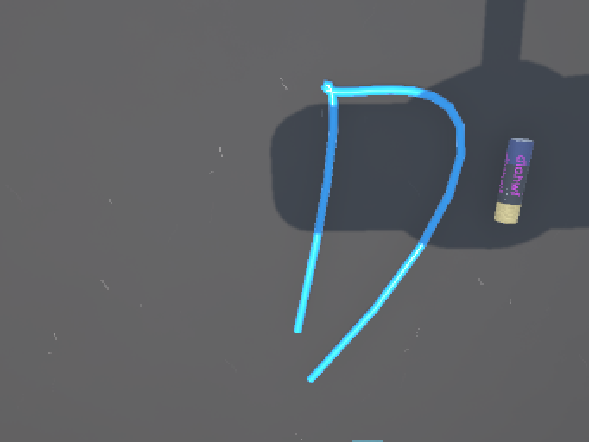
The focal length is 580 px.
Find the distance between the spot at pixel <303, 373> and the camera.
approx. 40.5 centimeters
Estimate the camera's range to the battery at <513, 180>.
approx. 34.3 centimeters
From the spot at pixel <97, 220>, how far is the battery at <513, 180>?
approx. 26.0 centimeters
